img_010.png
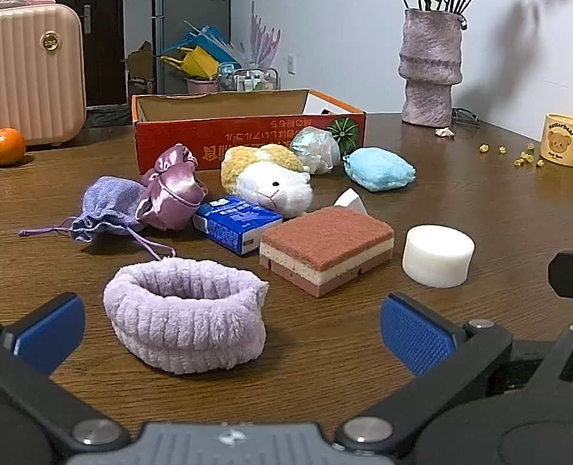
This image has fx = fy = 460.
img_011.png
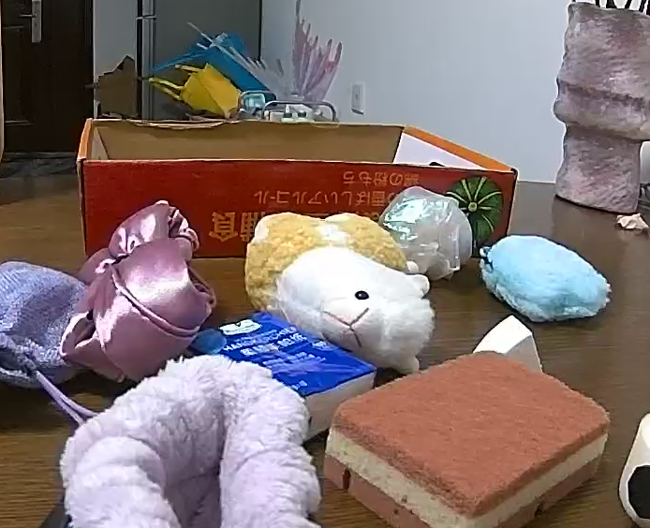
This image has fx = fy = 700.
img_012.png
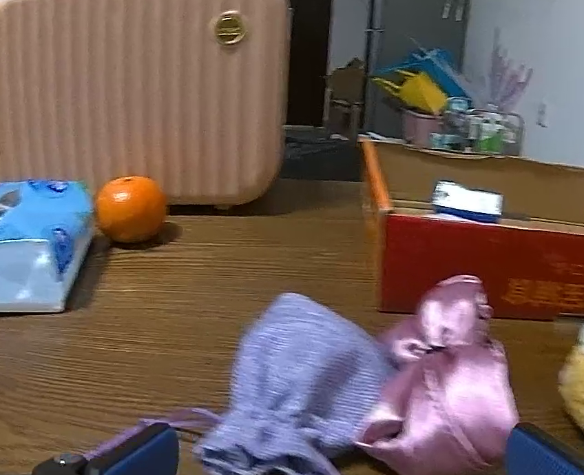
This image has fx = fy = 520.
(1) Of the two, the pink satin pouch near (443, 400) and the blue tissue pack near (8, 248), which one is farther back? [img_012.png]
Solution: blue tissue pack
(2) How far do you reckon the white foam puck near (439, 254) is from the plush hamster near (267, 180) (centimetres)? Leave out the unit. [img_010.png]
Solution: 18.4
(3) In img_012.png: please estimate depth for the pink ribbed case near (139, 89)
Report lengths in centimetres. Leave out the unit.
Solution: 44.3
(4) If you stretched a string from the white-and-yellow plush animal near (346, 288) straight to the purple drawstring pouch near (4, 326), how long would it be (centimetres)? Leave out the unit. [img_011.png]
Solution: 15.5
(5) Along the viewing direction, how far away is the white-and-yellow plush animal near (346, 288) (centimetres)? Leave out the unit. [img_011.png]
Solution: 32.7
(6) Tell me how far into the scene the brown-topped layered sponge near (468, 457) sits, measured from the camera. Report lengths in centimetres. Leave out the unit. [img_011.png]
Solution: 22.2
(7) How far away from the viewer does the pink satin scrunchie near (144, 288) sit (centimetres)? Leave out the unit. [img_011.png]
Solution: 28.1
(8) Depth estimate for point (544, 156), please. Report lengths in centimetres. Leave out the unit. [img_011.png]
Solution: 127.3
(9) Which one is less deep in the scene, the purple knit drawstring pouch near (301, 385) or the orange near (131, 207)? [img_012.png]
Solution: purple knit drawstring pouch
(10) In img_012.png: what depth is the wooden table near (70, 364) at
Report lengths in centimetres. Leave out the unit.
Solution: 27.5
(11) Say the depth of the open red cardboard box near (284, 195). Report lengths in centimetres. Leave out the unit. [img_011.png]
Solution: 48.0
